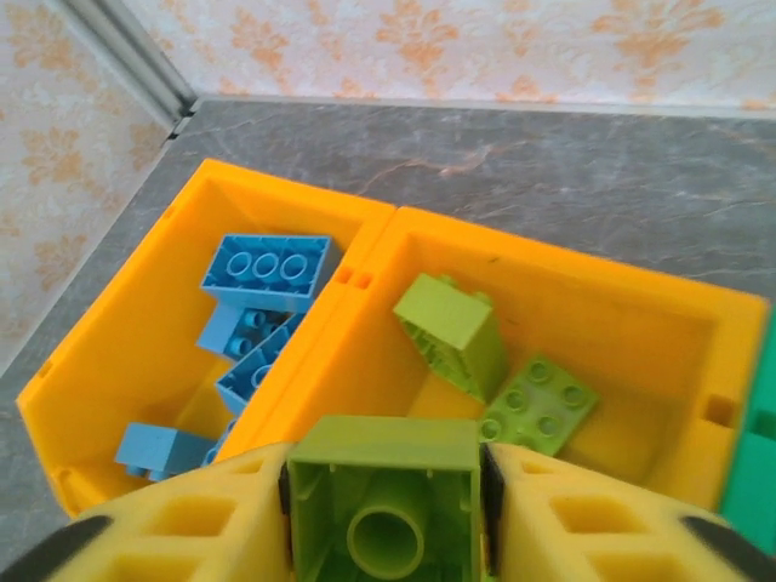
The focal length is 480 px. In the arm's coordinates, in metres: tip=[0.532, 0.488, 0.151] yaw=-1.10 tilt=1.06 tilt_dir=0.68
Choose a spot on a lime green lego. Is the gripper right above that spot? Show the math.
Lime green lego: pixel (386, 485)
Spot straight below the gripper: (394, 465)
Gap right in the image ≈ 0.003 m
Gap up in the image ≈ -0.006 m
Image right, in the arm's axes = (cos(yaw), sin(yaw)) = (cos(-1.10), sin(-1.10)) = (0.454, -0.891)
Image up, in the arm's axes = (-sin(yaw), cos(yaw)) = (0.891, 0.454)
Move = gap right × image right + gap up × image up = 0.003 × (0.454, -0.891) + (-0.006) × (0.891, 0.454) = (-0.004, -0.005) m
New position = tip + move = (0.532, 0.488) + (-0.004, -0.005) = (0.528, 0.483) m
Length of the move = √((-0.004)² + (-0.005)²) = 0.006 m
Lined up (within 0.02 m)? 0.006 < 0.02, so yes
